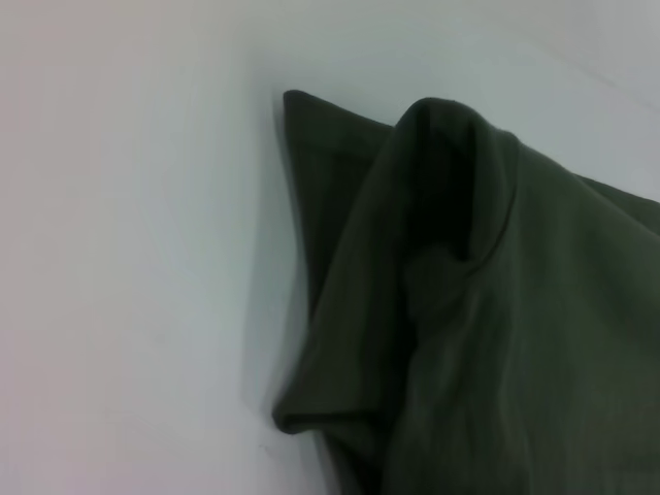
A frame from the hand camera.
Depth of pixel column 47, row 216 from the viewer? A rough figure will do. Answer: About 17 cm
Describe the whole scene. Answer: A piece of dark green cloth lies folded and rumpled on a smooth, pale surface. It fills much of the right side of the photo and runs out of view. The left side is empty apart from the pale surface and a soft shadow beside the cloth.
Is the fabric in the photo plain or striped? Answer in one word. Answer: Plain
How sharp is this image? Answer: It is rather soft and blurry, with little fine detail visible.
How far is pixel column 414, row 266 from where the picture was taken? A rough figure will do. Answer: About 20 cm
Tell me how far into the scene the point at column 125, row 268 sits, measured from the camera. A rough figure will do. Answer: About 17 cm
